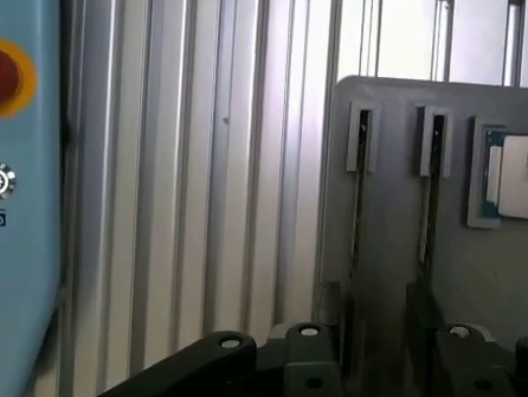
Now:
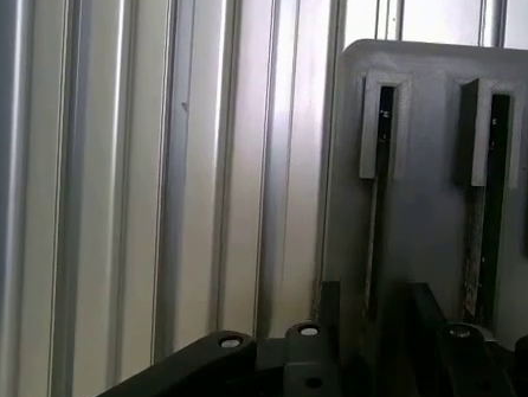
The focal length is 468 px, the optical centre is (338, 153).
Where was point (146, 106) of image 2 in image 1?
[199, 121]
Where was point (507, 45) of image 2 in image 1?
[450, 78]
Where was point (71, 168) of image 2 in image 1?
[146, 165]
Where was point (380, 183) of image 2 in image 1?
[360, 174]
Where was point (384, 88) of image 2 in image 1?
[362, 111]
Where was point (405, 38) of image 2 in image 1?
[379, 74]
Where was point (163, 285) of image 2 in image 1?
[211, 246]
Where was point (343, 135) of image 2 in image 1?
[337, 142]
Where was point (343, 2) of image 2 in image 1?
[337, 49]
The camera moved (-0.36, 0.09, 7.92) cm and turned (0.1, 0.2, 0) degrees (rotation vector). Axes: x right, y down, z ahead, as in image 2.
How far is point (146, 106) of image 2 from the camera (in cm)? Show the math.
Same point in image 1: (199, 121)
Lens distortion: small
With the camera's turn undone = (199, 121) rotated by (-0.1, -0.2, 0) degrees = (197, 122)
Parallax in x = 197 - 146 = 51 px
Pixels from centre = 197 - 338 = -141 px
Depth = (focal length * move right - pixels from centre * move ahead) / parallax = (468 * (-0.36) - (-141) * 7.92) / 51 = (-168.48 - (-1116.72)) / 51 = 948.24 / 51 = 18.6 cm
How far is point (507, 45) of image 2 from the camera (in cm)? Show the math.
Same point in image 1: (450, 78)
Lens distortion: small
With the camera's turn undone = (450, 78) rotated by (-0.1, -0.2, 0) degrees = (448, 79)
Parallax in x = 448 - 507 = -59 px
Pixels from centre = 448 - 338 = 110 px
Depth = (focal length * move right - pixels from centre * move ahead) / parallax = (468 * (-0.36) - 110 * 7.92) / (-59) = (-168.48 - 871.2) / (-59) = -1039.68 / (-59) = 17.6 cm
